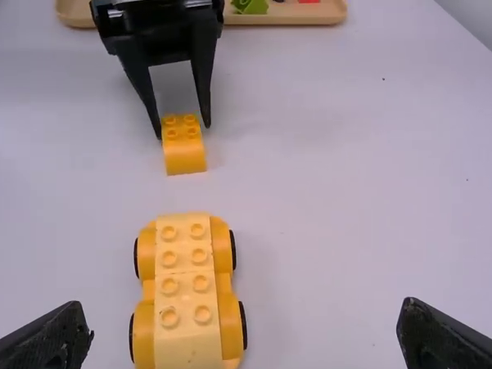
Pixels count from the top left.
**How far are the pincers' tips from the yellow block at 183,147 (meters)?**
About 0.178 meters.

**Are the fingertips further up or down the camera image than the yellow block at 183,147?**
Down.

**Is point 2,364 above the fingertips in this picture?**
No.

